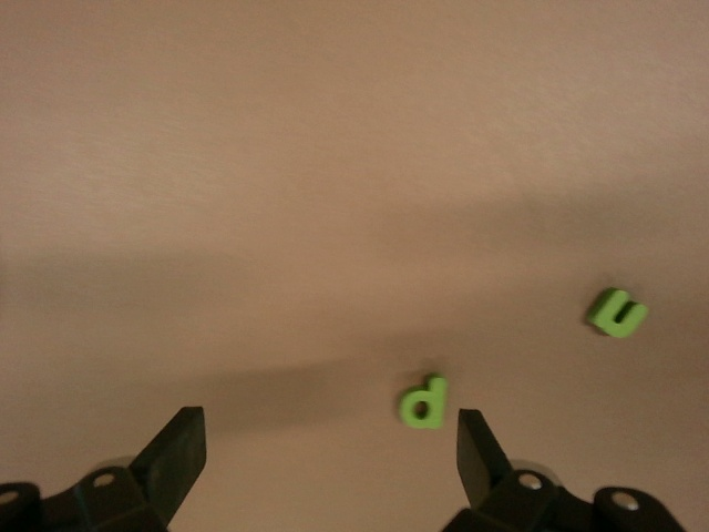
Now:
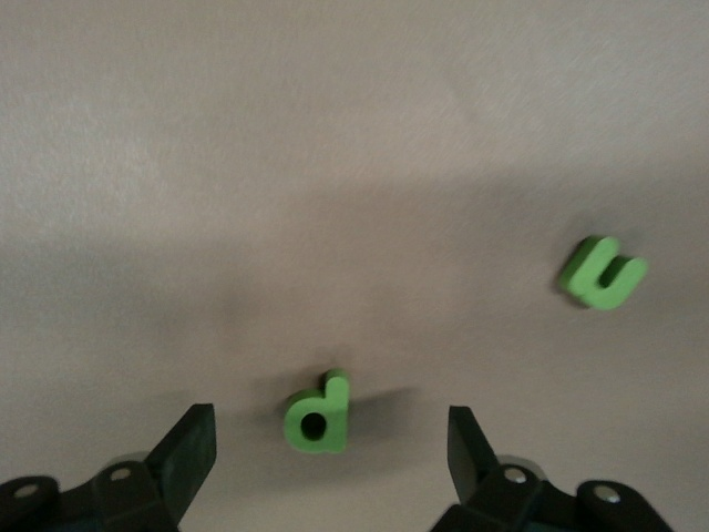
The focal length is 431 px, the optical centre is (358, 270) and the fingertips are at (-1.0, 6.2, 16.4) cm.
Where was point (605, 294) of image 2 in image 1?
[619, 327]
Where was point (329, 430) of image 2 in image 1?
[431, 413]
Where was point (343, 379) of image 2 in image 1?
[443, 379]
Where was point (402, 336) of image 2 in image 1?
[481, 351]
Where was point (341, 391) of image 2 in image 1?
[440, 387]
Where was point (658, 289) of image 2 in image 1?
[656, 324]
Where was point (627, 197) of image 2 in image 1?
[635, 262]
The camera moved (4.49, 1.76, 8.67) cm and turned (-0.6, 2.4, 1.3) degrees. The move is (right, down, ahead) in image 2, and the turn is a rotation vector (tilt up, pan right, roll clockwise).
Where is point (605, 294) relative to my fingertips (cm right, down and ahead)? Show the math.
Same point in image 1: (619, 327)
Lens distortion: small
Without the rotation = (619, 327) rotated by (0.6, -2.4, -1.3) degrees = (596, 316)
Parallax in y = 316 − 294 = 22 px
Pixels from centre = 316 − 270 = 46 px
Depth = (focal length × move down − pixels from centre × move ahead) ÷ parallax = (431 × 1.76 − 46 × 8.67) ÷ 22 = (758.56 − 398.82) ÷ 22 = 359.74 ÷ 22 = 16.4 cm
Right of the camera = (x − centre x) × depth ÷ focal length = (605 − 358) × 16.4 ÷ 431 = 9.4 cm
Down from the camera = (y − centre y) × depth ÷ focal length = (294 − 270) × 16.4 ÷ 431 = 0.9 cm
From the fingertips = (right, down, depth) − fingertips = (9.4, 0.9, 16.4) − (-1.0, 6.2, 16.4) = (10.4, -5.3, 0.0) cm
Between the fingers? no
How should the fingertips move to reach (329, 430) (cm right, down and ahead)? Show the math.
Same point in image 1: (431, 413)
Lens distortion: small
Without the rotation = (431, 413) rotated by (0.6, -2.4, -1.3) degrees = (415, 406)
Parallax in x = 415 − 329 = 86 px
Pixels from centre = 415 − 358 = 57 px
Depth = (focal length × move right − pixels from centre × move ahead) ÷ parallax = (431 × 4.49 − 57 × 8.67) ÷ 86 = (1935.19 − 494.19) ÷ 86 = 1441 ÷ 86 = 16.8 cm
Right of the camera = (x − centre x) × depth ÷ focal length = (329 − 358) × 16.8 ÷ 431 = -1.1 cm
Down from the camera = (y − centre y) × depth ÷ focal length = (430 − 270) × 16.8 ÷ 431 = 6.2 cm
From the fingertips = (right, down, depth) − fingertips = (-1.1, 6.2, 16.8) − (-1.0, 6.2, 16.4) = (-0.1, 0.0, 0.4) cm
Between the fingers? yes
